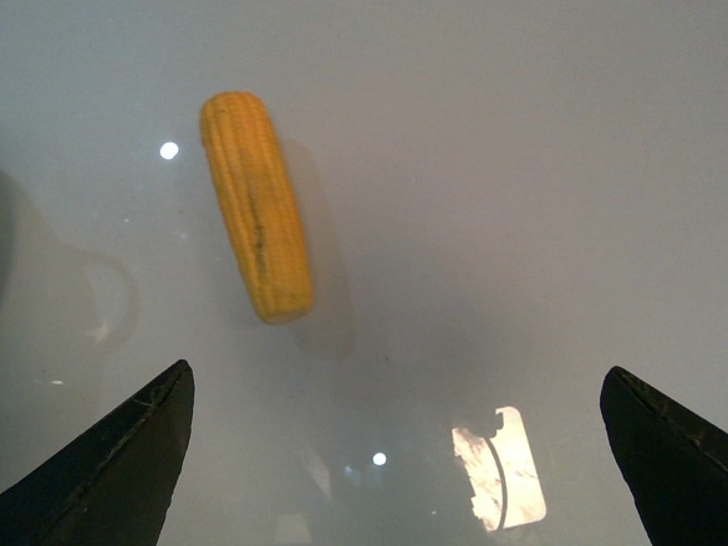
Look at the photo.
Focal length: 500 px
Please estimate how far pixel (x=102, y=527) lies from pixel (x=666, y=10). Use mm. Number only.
455
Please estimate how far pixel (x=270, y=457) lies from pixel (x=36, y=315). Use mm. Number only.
200
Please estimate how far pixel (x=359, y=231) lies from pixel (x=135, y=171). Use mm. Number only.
177
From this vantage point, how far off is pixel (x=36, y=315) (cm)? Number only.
35.1
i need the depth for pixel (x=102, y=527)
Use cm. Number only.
7.0
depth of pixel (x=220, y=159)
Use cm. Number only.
30.5
